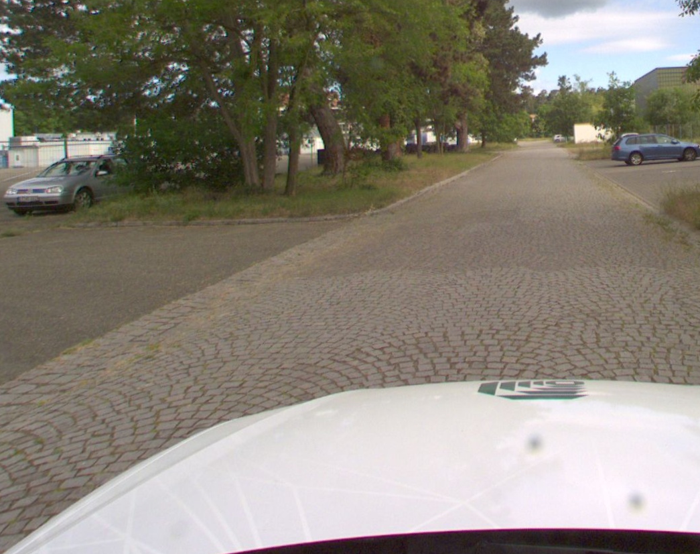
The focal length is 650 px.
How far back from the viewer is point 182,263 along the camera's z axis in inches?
395

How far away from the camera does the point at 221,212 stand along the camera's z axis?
49.6 feet

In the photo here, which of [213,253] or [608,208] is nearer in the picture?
[213,253]

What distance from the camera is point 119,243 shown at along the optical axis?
41.0 ft

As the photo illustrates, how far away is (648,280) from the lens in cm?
628

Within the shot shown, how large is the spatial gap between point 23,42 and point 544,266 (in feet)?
66.8

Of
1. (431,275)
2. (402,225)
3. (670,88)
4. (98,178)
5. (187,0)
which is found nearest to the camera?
(431,275)

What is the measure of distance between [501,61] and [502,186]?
1126 inches

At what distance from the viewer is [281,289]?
7.60m

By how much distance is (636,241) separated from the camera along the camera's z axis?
8482 mm

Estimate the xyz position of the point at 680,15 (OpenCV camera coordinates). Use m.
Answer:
(5.56, -4.27, 9.58)

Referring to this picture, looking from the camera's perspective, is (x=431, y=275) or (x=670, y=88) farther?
(x=670, y=88)

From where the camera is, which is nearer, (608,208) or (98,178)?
(608,208)

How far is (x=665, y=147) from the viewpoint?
91.9ft

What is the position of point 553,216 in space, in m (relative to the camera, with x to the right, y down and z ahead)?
(3.73, -1.00, 11.59)

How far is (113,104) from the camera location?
26.0 meters

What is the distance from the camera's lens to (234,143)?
1821 cm

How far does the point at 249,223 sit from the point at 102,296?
6.56 metres

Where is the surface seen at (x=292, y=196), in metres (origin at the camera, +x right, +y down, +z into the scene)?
(-1.40, -2.11, 18.07)

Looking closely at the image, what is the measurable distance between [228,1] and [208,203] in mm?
4772

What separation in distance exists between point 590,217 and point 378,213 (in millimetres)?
5249

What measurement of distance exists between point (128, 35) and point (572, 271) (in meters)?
10.8

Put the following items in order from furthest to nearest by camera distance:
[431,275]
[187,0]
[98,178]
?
[98,178]
[187,0]
[431,275]
